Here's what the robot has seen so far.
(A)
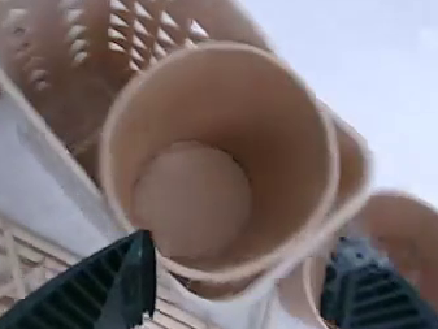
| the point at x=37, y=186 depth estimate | 322 millimetres |
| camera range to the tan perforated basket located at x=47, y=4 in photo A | 245 millimetres |
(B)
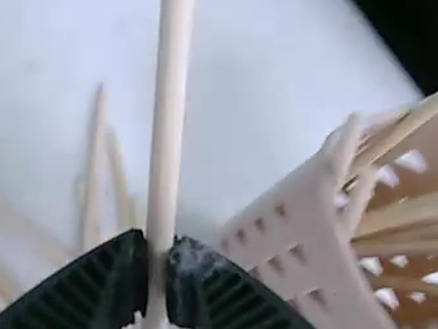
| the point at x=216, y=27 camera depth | 377 millimetres |
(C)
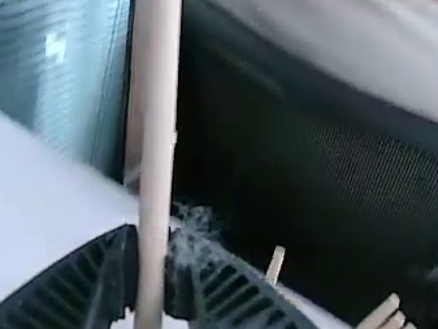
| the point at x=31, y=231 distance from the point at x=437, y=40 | 380 millimetres |
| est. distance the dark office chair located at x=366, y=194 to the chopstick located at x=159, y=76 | 511 millimetres |
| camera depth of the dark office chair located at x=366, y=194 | 605 millimetres |
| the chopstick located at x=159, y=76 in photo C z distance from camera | 123 millimetres |
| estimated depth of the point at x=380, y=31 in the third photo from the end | 377 millimetres |
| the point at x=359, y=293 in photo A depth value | 111 millimetres |
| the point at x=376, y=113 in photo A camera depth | 364 millimetres |
